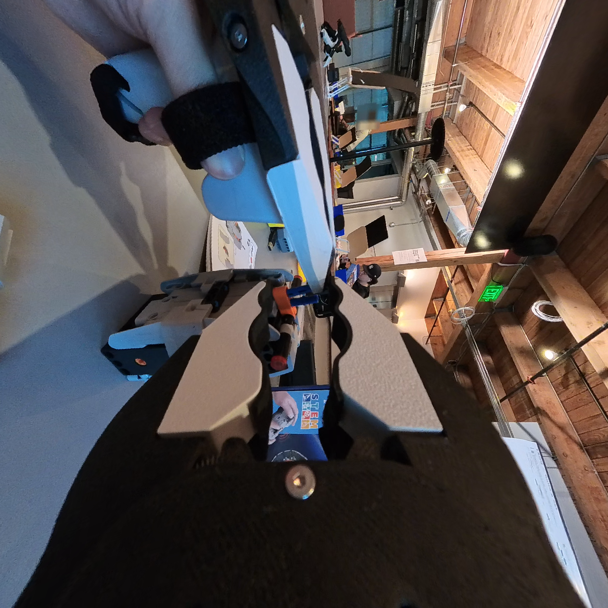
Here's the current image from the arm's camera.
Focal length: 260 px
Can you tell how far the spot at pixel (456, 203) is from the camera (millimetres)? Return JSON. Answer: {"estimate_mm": 4515}
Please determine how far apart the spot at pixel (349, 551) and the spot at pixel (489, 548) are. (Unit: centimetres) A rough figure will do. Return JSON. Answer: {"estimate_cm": 2}
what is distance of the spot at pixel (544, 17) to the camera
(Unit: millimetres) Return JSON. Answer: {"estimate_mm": 3105}
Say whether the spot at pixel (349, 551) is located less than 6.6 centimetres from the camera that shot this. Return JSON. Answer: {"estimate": true}
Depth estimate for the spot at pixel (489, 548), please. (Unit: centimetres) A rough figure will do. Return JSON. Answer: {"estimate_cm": 4}
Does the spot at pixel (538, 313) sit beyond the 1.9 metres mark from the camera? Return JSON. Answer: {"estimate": true}
